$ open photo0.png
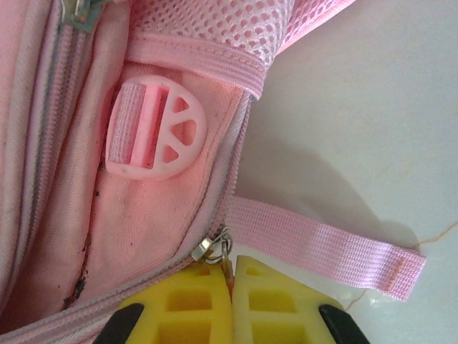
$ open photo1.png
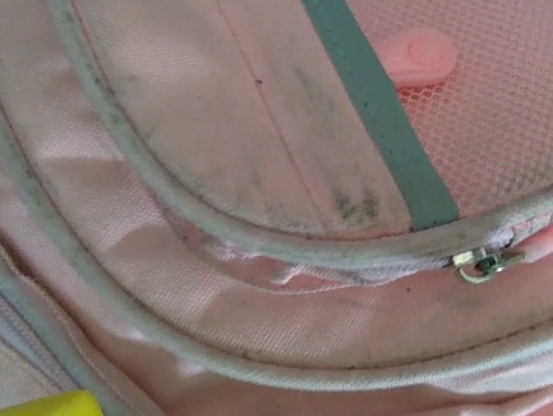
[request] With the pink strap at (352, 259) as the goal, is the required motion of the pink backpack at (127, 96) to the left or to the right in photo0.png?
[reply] right
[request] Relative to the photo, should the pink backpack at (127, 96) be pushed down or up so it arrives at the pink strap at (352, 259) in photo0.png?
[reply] down
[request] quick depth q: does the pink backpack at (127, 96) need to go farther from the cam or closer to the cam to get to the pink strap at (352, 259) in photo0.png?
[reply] farther
